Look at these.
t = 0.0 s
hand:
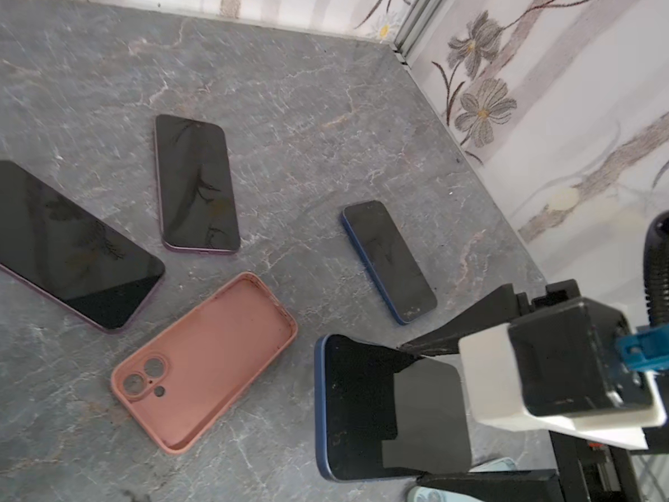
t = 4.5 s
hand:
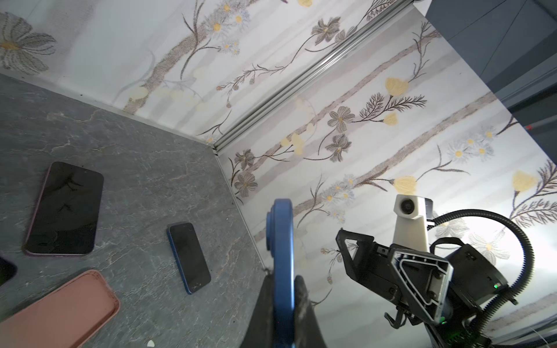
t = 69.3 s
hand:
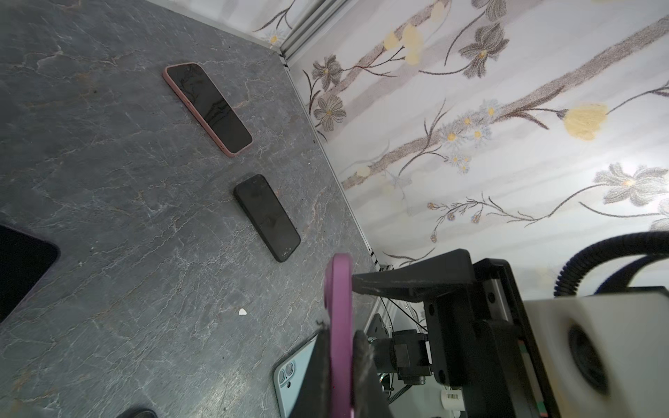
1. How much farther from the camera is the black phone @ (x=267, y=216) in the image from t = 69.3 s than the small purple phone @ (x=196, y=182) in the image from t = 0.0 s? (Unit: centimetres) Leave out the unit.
5.8
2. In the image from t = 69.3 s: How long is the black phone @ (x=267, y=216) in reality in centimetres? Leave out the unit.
15.1
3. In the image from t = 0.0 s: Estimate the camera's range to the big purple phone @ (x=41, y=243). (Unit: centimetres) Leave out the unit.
27.7
